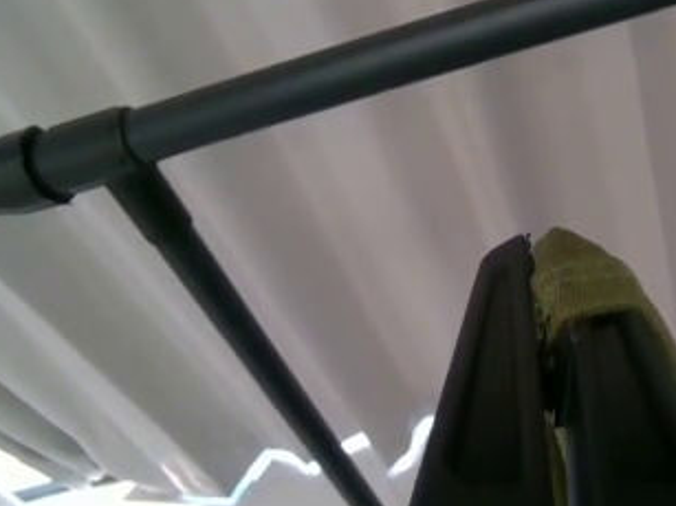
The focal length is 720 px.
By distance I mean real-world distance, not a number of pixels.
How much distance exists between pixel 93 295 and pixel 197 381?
268 millimetres

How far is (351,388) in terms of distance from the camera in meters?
1.398

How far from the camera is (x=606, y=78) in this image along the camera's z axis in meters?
0.973

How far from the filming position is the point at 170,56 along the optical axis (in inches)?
39.81

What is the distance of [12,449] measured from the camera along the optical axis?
1.614m

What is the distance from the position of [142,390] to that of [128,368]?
6.0 cm

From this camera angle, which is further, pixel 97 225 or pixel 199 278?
pixel 97 225

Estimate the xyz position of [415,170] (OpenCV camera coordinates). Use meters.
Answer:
(0.124, -0.126, 1.101)

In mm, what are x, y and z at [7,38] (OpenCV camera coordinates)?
(-407, -271, 1009)

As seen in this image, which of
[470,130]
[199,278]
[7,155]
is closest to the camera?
[7,155]

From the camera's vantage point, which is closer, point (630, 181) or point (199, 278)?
point (199, 278)

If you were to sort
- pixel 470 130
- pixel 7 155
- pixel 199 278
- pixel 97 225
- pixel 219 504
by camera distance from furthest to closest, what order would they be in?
pixel 219 504 → pixel 97 225 → pixel 470 130 → pixel 199 278 → pixel 7 155

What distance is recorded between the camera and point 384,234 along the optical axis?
118.7 cm

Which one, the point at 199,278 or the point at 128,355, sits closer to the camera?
the point at 199,278

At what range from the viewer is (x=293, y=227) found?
3.909 ft

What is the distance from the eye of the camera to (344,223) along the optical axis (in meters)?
1.183

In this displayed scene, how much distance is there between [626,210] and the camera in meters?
1.116

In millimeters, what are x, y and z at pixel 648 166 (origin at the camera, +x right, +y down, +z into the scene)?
(485, -137, 1050)

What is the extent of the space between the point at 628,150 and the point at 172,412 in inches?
39.41

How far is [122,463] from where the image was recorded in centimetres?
163.5

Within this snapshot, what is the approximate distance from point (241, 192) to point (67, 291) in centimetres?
36.8

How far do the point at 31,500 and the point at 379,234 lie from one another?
1157 mm

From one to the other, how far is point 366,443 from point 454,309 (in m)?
0.389
